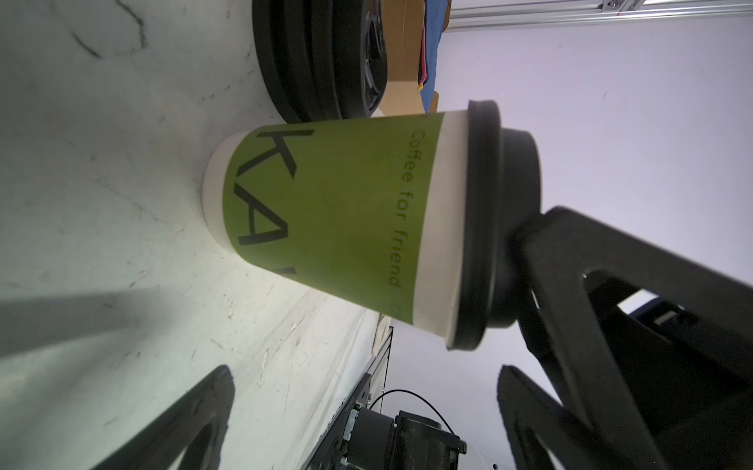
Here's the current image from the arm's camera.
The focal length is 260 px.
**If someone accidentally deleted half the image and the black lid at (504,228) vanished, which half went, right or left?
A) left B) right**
B)

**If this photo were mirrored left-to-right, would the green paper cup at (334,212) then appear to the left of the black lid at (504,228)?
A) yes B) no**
B)

